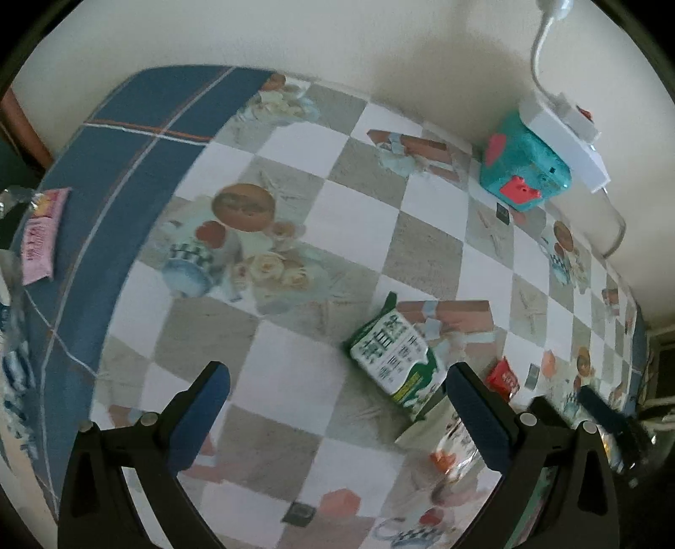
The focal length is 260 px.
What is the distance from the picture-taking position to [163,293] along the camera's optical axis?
0.156 m

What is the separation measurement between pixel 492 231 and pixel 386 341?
0.167m

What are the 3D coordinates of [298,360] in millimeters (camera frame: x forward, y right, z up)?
(164, -25, -46)

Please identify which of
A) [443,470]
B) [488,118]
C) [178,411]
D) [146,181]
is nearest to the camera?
[178,411]

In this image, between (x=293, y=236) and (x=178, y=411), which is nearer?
(x=178, y=411)

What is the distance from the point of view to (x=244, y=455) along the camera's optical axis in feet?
0.465

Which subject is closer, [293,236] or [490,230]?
[293,236]

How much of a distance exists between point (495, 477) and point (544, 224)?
0.980ft

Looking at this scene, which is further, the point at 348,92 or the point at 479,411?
the point at 348,92

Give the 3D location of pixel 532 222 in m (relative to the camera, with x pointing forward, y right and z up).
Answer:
(0.239, 0.235, 0.081)

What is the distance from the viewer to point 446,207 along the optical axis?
214 millimetres

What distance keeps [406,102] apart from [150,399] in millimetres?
372

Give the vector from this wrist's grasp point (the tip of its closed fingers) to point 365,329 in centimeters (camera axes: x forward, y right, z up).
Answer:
(3.3, 1.9, 0.9)

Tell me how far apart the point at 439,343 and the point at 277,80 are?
318 mm

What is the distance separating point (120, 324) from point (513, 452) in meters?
0.235

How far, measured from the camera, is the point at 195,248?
168 mm

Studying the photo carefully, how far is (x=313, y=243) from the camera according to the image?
0.603 ft

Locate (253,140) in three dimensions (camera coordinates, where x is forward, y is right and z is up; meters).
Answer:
(0.197, -0.074, 0.134)

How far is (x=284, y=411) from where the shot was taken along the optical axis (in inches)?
6.08

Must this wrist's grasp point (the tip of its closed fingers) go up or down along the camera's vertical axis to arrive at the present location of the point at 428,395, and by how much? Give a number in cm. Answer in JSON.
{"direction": "down", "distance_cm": 3.2}

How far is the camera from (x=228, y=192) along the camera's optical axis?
18.1cm

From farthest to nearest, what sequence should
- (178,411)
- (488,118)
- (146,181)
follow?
1. (488,118)
2. (146,181)
3. (178,411)

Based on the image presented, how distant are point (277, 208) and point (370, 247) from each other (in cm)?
7.6

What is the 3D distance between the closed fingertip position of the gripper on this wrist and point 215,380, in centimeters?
6.3

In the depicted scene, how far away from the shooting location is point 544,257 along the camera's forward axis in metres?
0.230

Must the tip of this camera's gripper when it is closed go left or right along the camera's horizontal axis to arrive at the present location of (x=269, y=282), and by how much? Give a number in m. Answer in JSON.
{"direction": "left", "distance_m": 0.045}

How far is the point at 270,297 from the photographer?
6.69 inches
